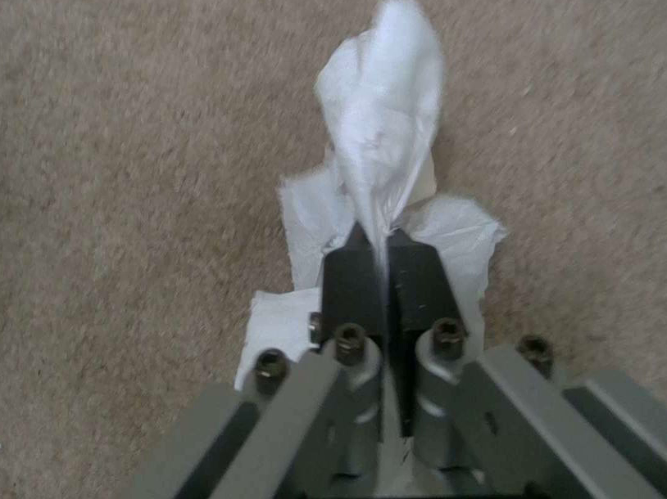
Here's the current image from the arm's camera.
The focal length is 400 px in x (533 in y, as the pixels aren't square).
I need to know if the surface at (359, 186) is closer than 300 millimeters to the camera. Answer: yes
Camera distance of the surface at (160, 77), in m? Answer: 0.159 meters
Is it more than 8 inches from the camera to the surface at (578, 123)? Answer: no
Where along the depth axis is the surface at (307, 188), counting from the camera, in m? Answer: 0.145 meters
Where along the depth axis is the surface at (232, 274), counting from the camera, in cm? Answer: 14.1 centimeters
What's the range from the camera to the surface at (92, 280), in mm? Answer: 140 millimeters
